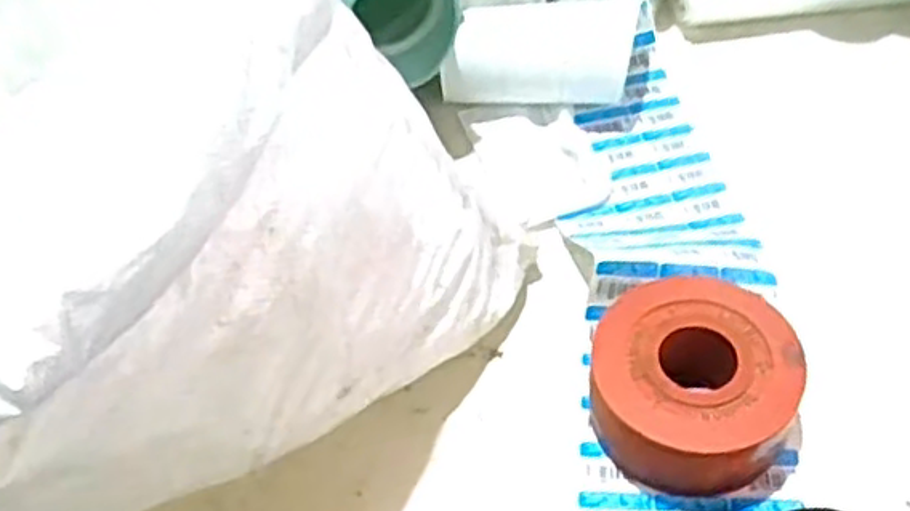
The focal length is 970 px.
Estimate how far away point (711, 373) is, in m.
0.446
